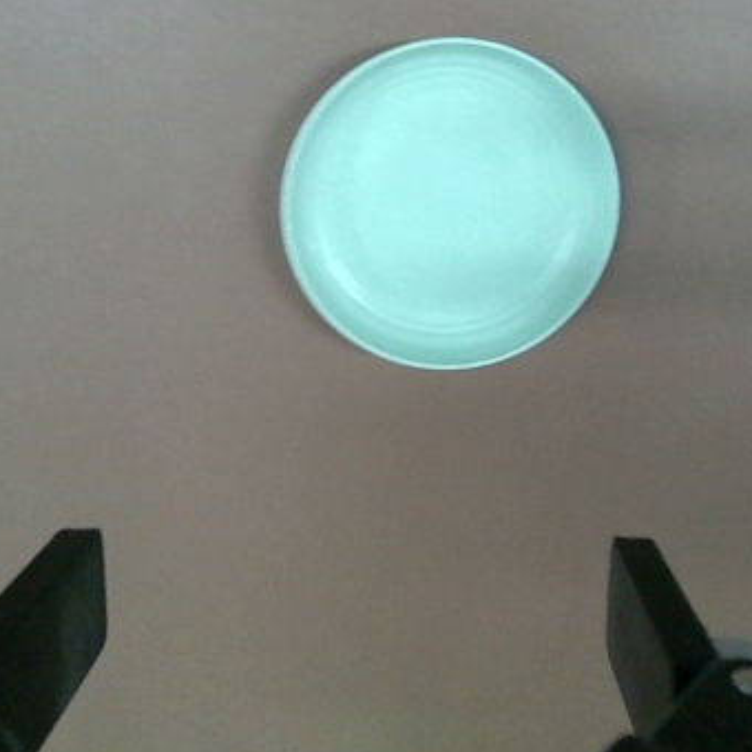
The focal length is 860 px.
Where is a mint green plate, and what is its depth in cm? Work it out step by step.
Position in the image: (447, 195)
Edges: (282, 203), (618, 203)
Span in the image = 618 − 282 = 336 px
Actual span ≈ 20.4 cm
Distance = focal length × actual span / span in the image = 860 × 20.4 / 336 = 52.2 cm
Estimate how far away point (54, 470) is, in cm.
55.5
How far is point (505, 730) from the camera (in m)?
0.63
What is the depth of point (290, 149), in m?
0.52
